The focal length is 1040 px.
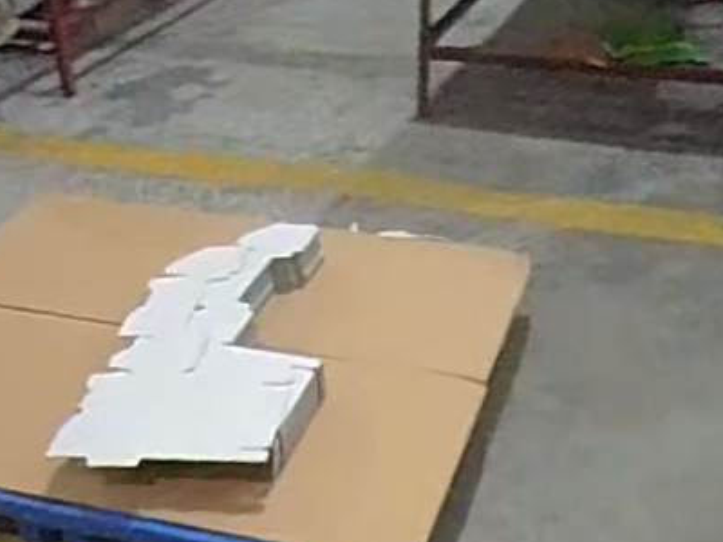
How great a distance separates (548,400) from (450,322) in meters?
0.240

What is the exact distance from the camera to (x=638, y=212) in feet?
8.642

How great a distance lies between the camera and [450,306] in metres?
2.051

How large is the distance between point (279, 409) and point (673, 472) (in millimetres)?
713

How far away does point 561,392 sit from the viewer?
78.51 inches

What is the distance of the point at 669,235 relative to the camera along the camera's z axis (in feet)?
8.223

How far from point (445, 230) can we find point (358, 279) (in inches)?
24.07

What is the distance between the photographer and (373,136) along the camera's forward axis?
115.58 inches

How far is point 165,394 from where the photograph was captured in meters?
1.752

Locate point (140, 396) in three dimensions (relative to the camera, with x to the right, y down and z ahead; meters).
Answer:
(-0.369, 0.210, 1.750)

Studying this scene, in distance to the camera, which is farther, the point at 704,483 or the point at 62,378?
the point at 62,378

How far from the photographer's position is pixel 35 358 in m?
2.111

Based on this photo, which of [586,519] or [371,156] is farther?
[371,156]

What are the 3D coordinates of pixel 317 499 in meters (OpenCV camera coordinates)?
(-0.070, 0.364, 1.657)

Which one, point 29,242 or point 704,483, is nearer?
point 704,483

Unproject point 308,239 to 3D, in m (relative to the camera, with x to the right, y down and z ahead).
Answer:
(-0.110, -0.065, 2.147)

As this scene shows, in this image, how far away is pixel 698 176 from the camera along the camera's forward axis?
2.735m

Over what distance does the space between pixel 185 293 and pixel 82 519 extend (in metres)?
0.503

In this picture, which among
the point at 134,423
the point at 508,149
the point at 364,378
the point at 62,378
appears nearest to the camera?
the point at 134,423

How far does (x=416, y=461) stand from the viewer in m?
1.725

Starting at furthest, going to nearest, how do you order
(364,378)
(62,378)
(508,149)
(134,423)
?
(508,149), (62,378), (364,378), (134,423)

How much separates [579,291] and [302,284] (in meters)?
0.645

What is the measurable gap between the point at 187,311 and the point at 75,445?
0.359 metres
